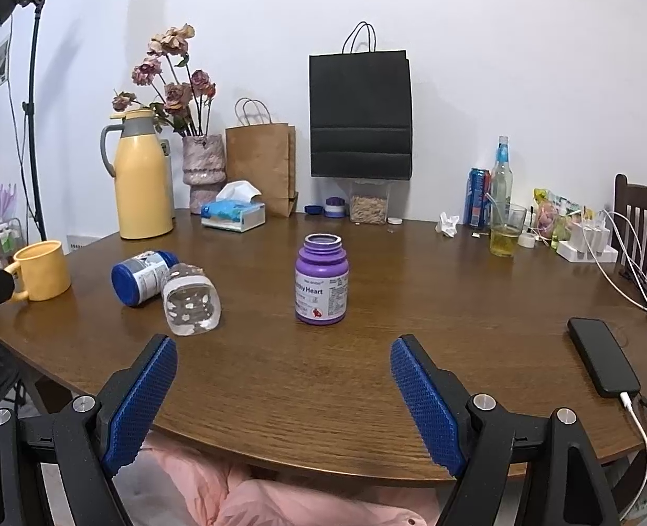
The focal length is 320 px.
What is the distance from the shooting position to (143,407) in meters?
0.08

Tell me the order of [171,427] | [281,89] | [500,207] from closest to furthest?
[171,427]
[500,207]
[281,89]

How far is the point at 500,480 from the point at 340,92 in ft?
2.62

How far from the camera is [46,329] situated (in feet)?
1.00

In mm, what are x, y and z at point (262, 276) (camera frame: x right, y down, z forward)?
(-96, 22, 508)

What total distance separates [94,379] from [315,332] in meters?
0.25

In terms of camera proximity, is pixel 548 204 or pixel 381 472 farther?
pixel 548 204

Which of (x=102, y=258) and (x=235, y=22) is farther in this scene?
(x=235, y=22)

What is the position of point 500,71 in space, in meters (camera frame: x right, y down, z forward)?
(0.524, -0.523, 0.692)

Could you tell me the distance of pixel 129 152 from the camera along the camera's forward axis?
598 mm

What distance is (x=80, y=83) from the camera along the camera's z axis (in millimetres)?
908

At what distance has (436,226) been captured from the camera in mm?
793

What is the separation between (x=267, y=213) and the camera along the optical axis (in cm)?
89.3

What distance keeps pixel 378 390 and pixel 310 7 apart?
0.96m

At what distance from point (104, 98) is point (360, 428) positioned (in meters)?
1.35

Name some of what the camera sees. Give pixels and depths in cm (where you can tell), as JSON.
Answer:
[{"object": "phone", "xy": [604, 357]}, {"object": "purple bottle", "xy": [322, 281], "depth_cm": 35.8}]

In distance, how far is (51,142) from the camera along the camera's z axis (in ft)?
3.40

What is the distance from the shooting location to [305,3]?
714 millimetres
